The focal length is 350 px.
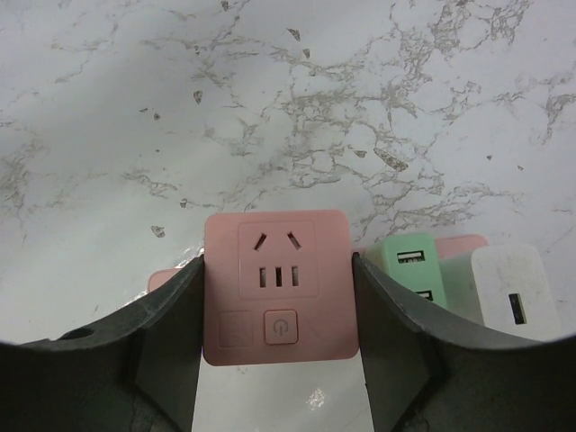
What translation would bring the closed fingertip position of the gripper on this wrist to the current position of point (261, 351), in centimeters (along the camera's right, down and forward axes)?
(-0.7, 2.9, -2.0)

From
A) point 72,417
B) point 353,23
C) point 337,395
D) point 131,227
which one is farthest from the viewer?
point 353,23

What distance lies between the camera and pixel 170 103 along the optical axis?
0.853 feet

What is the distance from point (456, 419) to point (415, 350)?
16 millimetres

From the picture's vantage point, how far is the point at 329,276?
0.453 ft

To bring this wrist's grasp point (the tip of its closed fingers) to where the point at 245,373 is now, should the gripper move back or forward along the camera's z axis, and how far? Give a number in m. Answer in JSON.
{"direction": "forward", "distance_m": 0.066}

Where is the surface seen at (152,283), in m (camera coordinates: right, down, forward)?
(-0.080, 0.040, 0.209)

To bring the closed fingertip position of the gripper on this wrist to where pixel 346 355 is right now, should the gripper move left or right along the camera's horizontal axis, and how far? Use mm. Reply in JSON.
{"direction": "right", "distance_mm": 24}

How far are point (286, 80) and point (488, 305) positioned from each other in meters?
0.202

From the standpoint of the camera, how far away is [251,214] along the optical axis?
143mm

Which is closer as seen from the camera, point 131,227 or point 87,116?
point 131,227

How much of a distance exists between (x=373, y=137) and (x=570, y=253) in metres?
0.154

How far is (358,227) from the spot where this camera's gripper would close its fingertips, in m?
0.103

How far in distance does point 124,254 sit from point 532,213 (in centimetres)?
27.9

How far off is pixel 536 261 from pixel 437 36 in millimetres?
206

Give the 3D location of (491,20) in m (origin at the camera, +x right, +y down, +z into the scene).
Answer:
(0.165, -0.158, 0.280)

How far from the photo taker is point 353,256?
5.69 inches

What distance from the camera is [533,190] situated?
0.245 metres

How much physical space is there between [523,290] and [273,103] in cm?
19.5

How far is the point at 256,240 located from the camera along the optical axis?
0.140 m

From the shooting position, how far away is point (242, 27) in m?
0.277

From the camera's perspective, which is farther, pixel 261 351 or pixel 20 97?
pixel 20 97

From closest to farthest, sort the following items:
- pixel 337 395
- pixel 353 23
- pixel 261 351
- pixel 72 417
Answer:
pixel 72 417 < pixel 261 351 < pixel 337 395 < pixel 353 23

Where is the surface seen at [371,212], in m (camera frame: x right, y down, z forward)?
(0.058, -0.003, 0.240)

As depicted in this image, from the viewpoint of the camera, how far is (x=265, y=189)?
0.800 ft

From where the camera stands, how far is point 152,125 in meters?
0.255

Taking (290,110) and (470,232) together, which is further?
(290,110)
